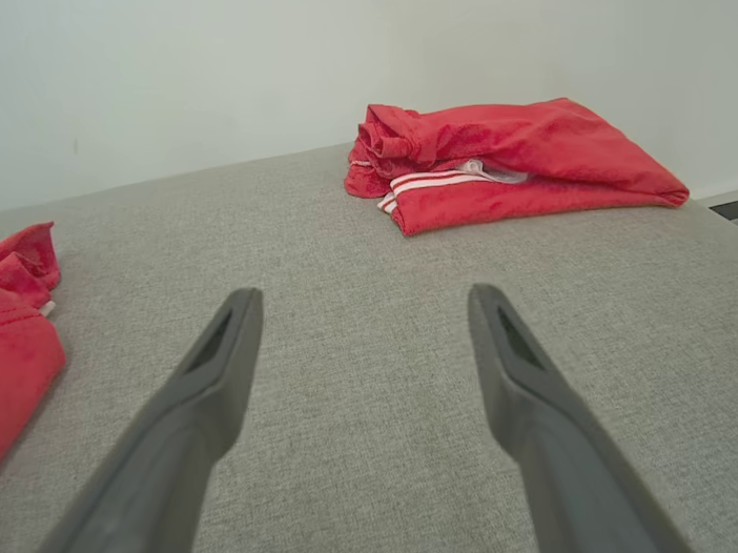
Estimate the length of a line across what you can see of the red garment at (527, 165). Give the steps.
Real size ≈ 22.0 cm
Endpoints: (347, 171), (655, 161)
Size in the image = √((655 - 347)² + (171 - 161)²) = 308 px
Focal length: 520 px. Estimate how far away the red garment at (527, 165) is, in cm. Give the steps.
Distance = focal length × real size / size in the image = 520 × 22.0 / 308 = 37.1 cm
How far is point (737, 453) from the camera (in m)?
0.198
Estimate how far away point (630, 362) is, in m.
0.238
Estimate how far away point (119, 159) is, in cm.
62.0
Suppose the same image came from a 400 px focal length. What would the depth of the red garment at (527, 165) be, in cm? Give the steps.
Distance = focal length × real size / size in the image = 400 × 22.0 / 308 = 28.6 cm
